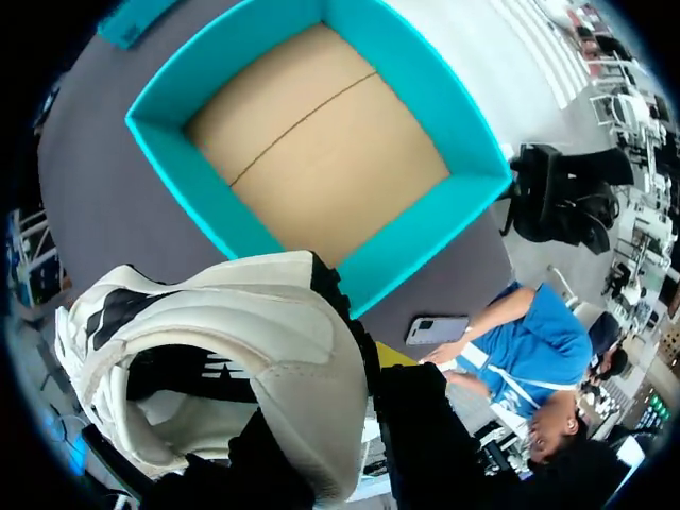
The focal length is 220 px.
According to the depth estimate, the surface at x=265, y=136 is 0.269 m from the camera.
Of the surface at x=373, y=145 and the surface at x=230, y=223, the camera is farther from the surface at x=373, y=145.
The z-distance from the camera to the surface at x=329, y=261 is 0.353 m.
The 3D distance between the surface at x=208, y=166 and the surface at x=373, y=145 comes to 0.250 m.
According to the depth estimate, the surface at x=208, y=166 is 0.259 m from the camera.
